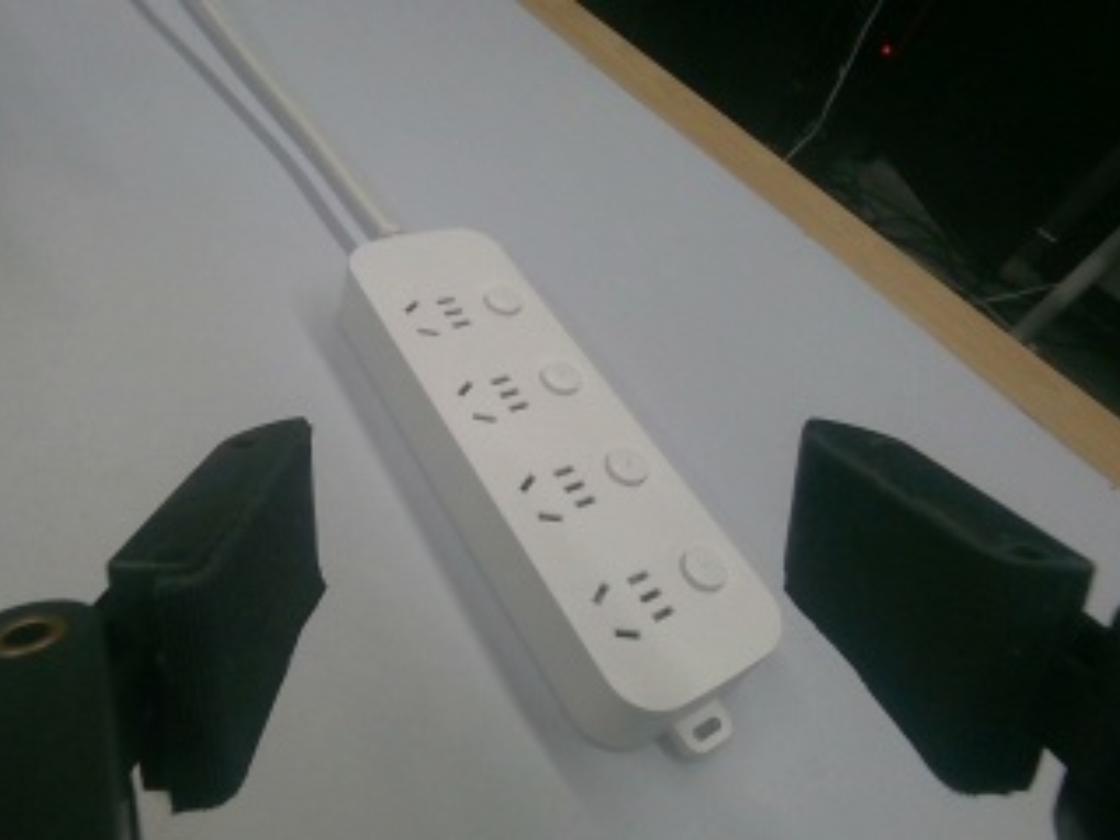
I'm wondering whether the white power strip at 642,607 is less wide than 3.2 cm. no
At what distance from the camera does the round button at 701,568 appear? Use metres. Maybe 0.235 m.
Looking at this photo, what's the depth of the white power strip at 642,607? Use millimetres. Roughly 224 mm from the viewpoint.
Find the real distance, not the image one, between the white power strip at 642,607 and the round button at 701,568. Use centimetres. I get 2.6 cm.
